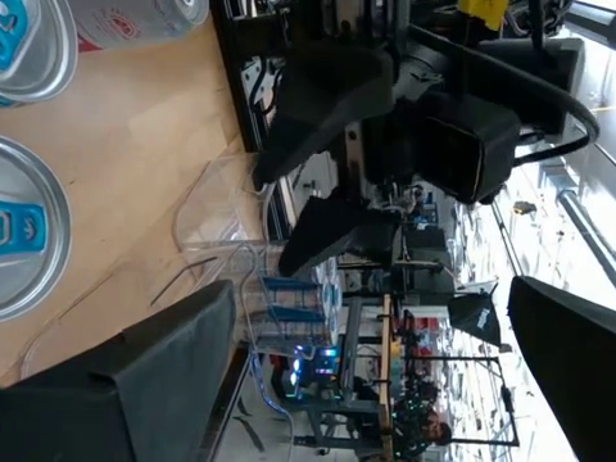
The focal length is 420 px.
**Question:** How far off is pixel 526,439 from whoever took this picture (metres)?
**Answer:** 3.15 metres.

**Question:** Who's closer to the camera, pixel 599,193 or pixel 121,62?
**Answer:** Pixel 121,62.

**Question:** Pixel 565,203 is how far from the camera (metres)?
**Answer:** 3.59 metres.

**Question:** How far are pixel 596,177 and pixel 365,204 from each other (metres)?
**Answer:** 4.01 metres.

